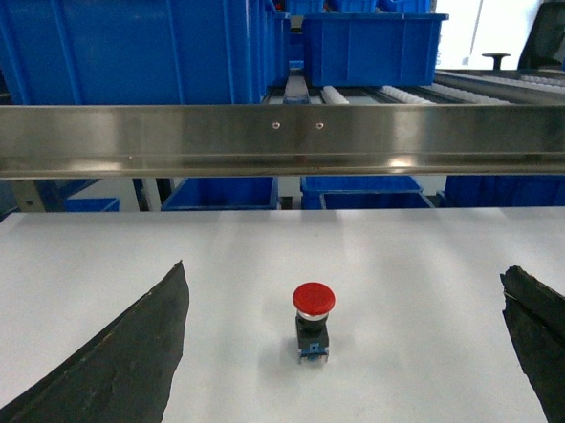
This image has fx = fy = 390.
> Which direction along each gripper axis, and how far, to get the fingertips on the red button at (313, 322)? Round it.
Roughly 0 inches to the left, 8 inches down and 7 inches forward.
